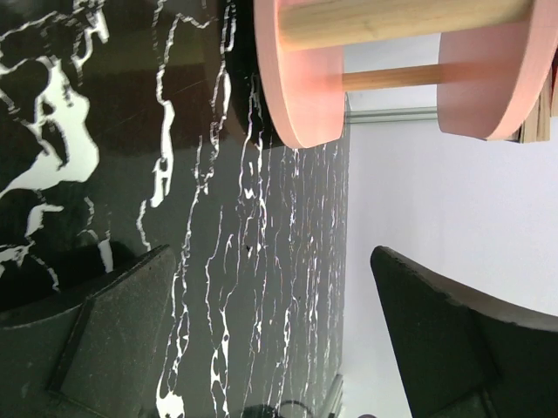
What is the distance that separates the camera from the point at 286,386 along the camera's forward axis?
15.06 inches

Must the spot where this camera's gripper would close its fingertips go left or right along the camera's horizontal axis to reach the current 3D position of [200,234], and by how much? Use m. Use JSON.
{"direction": "left", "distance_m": 0.044}

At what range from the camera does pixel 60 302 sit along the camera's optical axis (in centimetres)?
8.4

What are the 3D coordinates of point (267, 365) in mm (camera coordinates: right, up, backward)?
(-12, -144, -317)

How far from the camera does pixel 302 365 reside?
1.482 feet

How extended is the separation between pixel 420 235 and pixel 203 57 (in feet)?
2.72

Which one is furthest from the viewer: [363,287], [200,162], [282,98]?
[363,287]

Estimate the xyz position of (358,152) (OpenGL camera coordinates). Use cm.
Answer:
(22.6, 17.1, -97.9)

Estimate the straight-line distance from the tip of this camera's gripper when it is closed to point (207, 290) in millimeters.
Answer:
77

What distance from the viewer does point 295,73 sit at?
0.921 feet

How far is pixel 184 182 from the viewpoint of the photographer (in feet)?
0.59

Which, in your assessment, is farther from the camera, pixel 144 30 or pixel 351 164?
pixel 351 164

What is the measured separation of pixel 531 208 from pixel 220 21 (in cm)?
91.0

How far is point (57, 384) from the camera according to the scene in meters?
0.07

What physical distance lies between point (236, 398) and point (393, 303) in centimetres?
18.0

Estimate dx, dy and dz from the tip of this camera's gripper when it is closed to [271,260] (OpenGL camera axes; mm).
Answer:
(-6, -27, -173)

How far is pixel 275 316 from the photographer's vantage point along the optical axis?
1.109 ft

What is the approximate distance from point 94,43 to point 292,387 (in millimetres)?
405

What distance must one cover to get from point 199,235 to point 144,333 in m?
0.09

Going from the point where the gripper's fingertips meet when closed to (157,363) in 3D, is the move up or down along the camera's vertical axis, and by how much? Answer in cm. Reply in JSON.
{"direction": "down", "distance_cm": 5.3}

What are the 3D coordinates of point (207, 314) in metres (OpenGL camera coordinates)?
(-0.045, -0.063, -0.207)

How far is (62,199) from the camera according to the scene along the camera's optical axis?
0.368 feet

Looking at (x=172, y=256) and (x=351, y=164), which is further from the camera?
(x=351, y=164)

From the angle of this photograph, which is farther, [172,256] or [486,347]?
[172,256]

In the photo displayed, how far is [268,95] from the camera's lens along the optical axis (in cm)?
25.6

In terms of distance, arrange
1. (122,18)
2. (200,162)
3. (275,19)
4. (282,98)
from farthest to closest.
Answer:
(282,98) → (275,19) → (200,162) → (122,18)

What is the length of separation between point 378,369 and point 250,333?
2.429 ft
